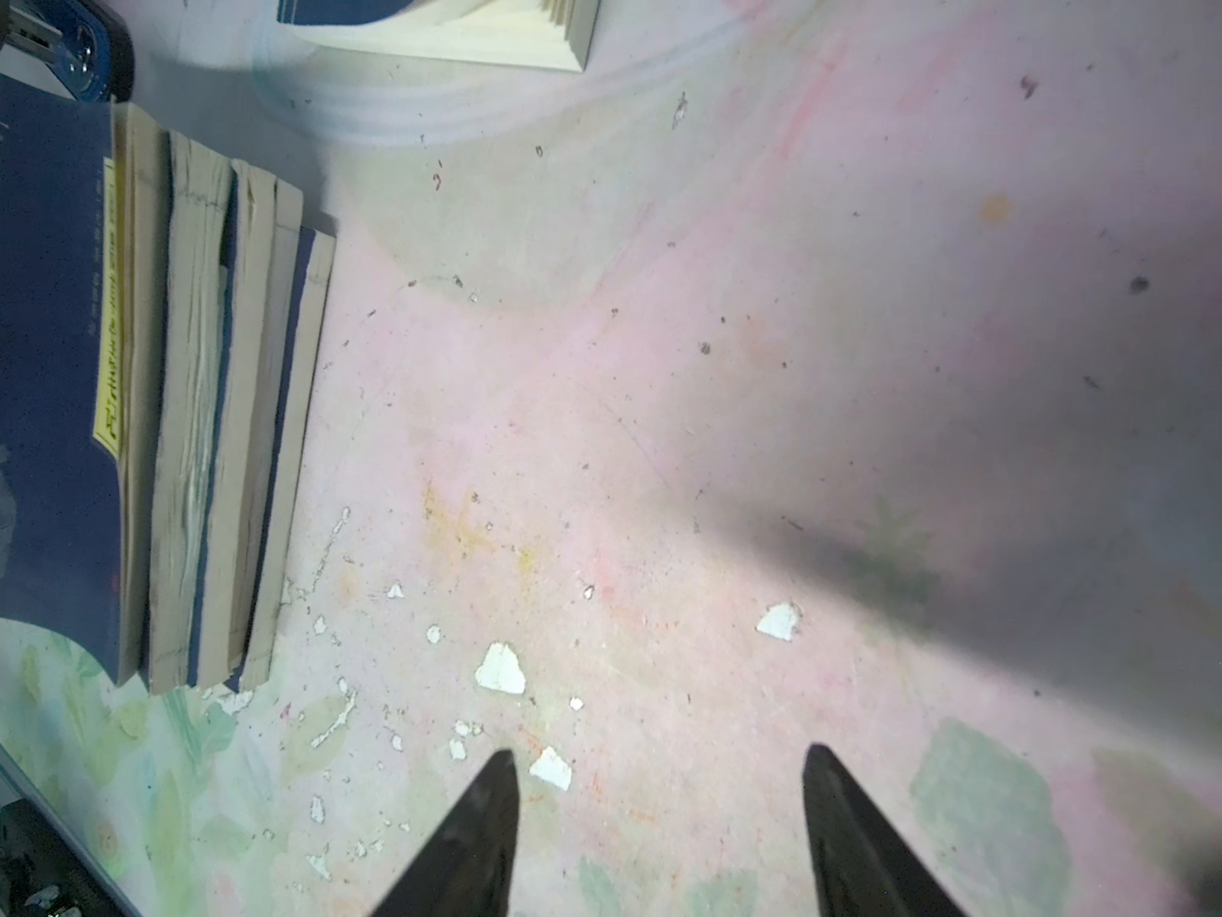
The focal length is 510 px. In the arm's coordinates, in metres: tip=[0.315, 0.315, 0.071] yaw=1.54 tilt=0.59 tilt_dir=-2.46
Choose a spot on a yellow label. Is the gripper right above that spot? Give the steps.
Yellow label: at (108, 374)
Going straight down, the gripper lands at: (737, 652)
Offset right in the picture ≈ -0.184 m
Offset up in the picture ≈ 0.073 m
Picture right, in the arm's axes = (cos(yaw), sin(yaw)) = (cos(1.54), sin(1.54)) = (0.031, 1.000)
Picture up, in the arm's axes = (-sin(yaw), cos(yaw)) = (-1.000, 0.031)
Move = offset right · picture right + offset up · picture up = -0.184 · (0.031, 1.000) + 0.073 · (-1.000, 0.031) = (-0.079, -0.182) m
Target = tip + move = (0.315, 0.315) + (-0.079, -0.182) = (0.236, 0.133) m
Length of the move = √((-0.079)² + (-0.182)²) = 0.198 m
Lined up (within 0.02 m)? 0.198 ≥ 0.02, so no
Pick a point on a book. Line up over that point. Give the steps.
Book: at (526, 33)
Going straight down, the gripper lands at: (737, 652)
Offset right in the picture ≈ -0.062 m
Offset up in the picture ≈ 0.167 m
Picture right, in the arm's axes = (cos(yaw), sin(yaw)) = (cos(1.54), sin(1.54)) = (0.031, 1.000)
Picture up, in the arm's axes = (-sin(yaw), cos(yaw)) = (-1.000, 0.031)
Move = offset right · picture right + offset up · picture up = -0.062 · (0.031, 1.000) + 0.167 · (-1.000, 0.031) = (-0.169, -0.057) m
Target = tip + move = (0.315, 0.315) + (-0.169, -0.057) = (0.146, 0.258) m
Length of the move = √((-0.169)² + (-0.057)²) = 0.178 m
Lined up before moving (within 0.02 m)? 0.178 ≥ 0.02, so no
